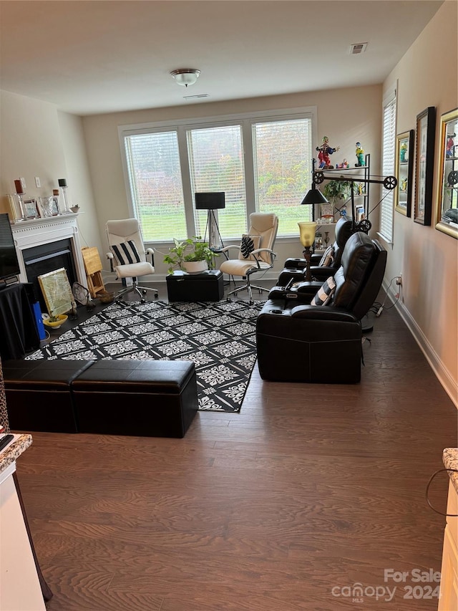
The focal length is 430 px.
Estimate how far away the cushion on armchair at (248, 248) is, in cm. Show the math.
Edges: (247, 234), (247, 258)
Physical span ≈ 34.0 cm
Apparent span = 258 - 234 = 24 px
Depth = focal length * physical span / apparent span = 430 * 34.0 / 24 = 609.2 cm
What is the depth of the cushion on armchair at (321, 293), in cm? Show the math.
Edges: (333, 277), (312, 306)
Physical span ≈ 28.0 cm
Apparent span = sqrt((333 - 312)^2 + (306 - 277)^2) = 36 px
Depth = focal length * physical span / apparent span = 430 * 28.0 / 36 = 334.4 cm
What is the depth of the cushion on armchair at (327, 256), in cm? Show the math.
Edges: (332, 245), (321, 266)
Physical span ≈ 25.9 cm
Apparent span = sqrt((332 - 321)^2 + (266 - 245)^2) = 24 px
Depth = focal length * physical span / apparent span = 430 * 25.9 / 24 = 464.0 cm
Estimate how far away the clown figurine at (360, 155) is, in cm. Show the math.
Edges: (358, 141), (361, 166)
Physical span ≈ 33.8 cm
Apparent span = sqrt((361 - 358)^2 + (166 - 141)^2) = 25 px
Depth = focal length * physical span / apparent span = 430 * 33.8 / 25 = 581.4 cm
